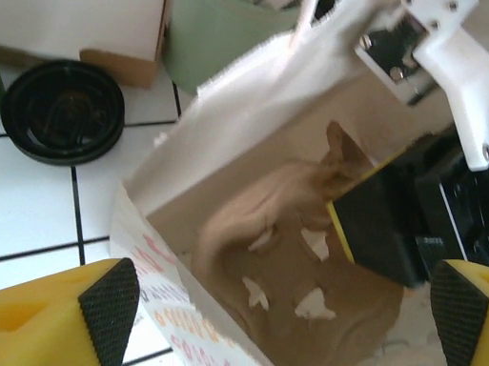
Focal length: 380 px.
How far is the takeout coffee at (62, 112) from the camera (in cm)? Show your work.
Physical size ≈ 9.1 cm
Opposite edges: (62, 59), (62, 165)
Apparent size = 165 − 59 = 106 px
Depth = focal length × physical size / apparent size = 380 × 9.1 / 106 = 32.6 cm
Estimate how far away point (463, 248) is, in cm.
13.2
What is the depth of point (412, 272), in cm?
17.0
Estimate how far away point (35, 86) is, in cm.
30.8
